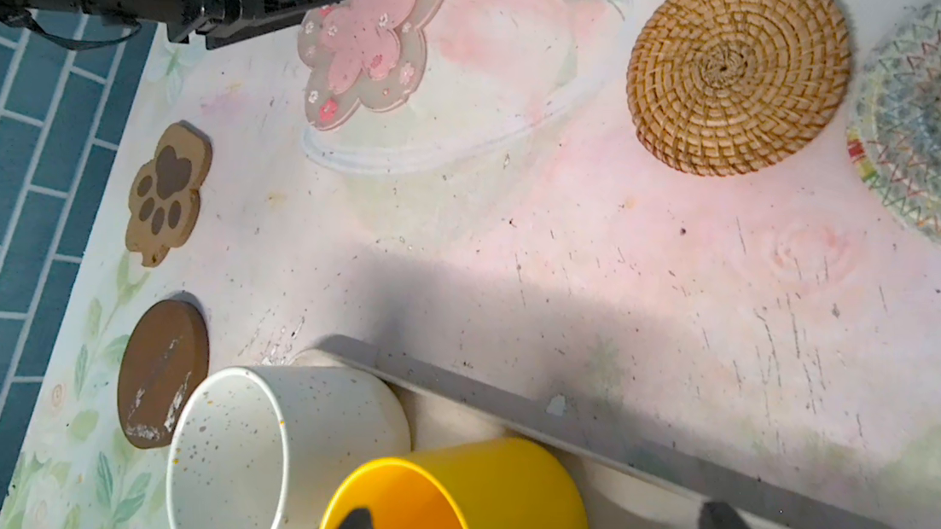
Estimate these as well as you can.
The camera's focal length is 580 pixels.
Prompt: If the robot kept only the right half of the image, would the speckled cream mug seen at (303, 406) still be visible?
Response: no

Prompt: If the speckled cream mug and the pale woven round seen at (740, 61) swapped places, which one would move leftward in the picture, the speckled cream mug or the pale woven round?
Response: the pale woven round

Prompt: With the camera held level facing north, which way from centre lies the pale woven round, east or west?
Response: east

